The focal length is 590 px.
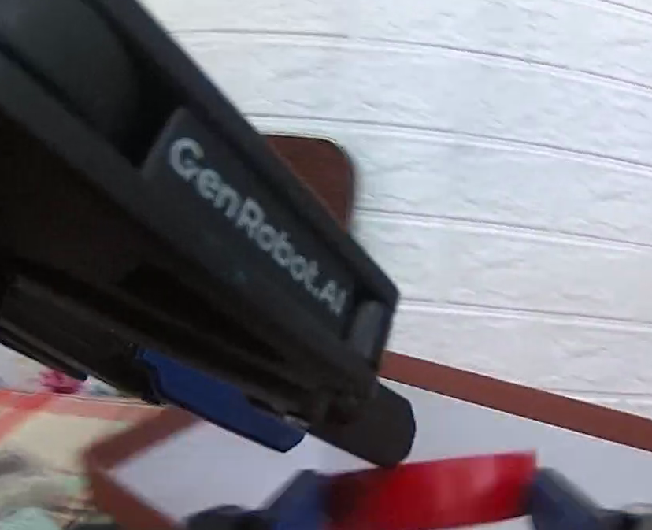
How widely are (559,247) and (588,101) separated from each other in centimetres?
13.7

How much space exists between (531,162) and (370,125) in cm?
14.3

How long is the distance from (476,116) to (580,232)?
0.138 m

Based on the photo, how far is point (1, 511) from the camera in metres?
0.299

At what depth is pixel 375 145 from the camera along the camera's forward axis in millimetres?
494

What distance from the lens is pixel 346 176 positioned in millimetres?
482

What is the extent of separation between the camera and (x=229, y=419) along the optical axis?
160 mm

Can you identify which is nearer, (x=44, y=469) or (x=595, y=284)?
(x=44, y=469)

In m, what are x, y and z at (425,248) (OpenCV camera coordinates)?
(0.085, -0.015, 0.502)

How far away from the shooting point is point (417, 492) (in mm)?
111

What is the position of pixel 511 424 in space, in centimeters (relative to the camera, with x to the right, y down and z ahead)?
(10.0, 8.7, 30.0)

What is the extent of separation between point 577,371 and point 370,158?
272 mm

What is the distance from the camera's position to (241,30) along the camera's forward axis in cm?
49.1

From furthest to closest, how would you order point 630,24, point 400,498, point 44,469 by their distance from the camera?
point 630,24 > point 44,469 > point 400,498

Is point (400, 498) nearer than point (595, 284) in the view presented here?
Yes

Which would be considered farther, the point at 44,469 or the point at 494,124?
the point at 494,124

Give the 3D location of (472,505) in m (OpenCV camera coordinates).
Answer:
(0.029, 0.048, 0.109)

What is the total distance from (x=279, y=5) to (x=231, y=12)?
0.141 ft

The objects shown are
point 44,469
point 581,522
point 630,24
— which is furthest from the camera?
point 630,24

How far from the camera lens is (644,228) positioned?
0.480m

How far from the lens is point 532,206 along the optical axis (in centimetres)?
48.8

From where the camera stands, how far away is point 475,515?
10.9 cm

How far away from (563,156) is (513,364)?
0.194 meters
